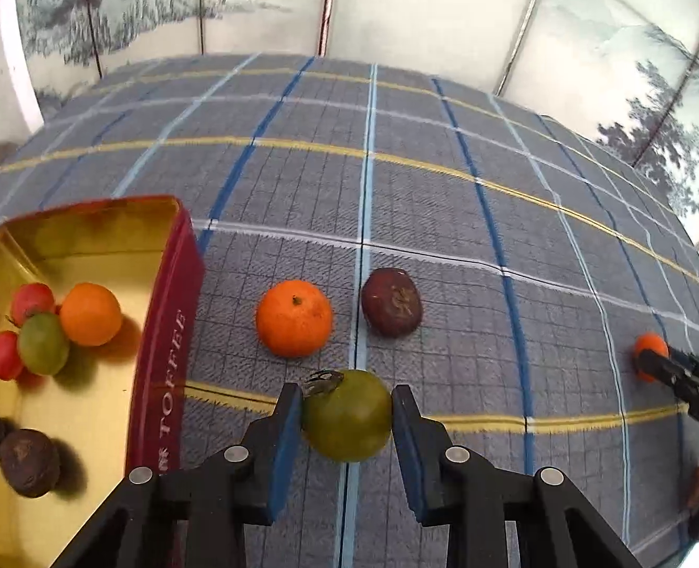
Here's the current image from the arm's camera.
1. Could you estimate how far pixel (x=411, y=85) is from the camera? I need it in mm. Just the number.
416
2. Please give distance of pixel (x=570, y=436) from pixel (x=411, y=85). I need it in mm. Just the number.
478
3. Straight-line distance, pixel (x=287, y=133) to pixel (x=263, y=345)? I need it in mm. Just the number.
213
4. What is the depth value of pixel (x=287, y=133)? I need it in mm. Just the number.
280
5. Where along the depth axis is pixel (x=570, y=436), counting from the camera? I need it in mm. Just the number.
149
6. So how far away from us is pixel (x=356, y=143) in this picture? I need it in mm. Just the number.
283
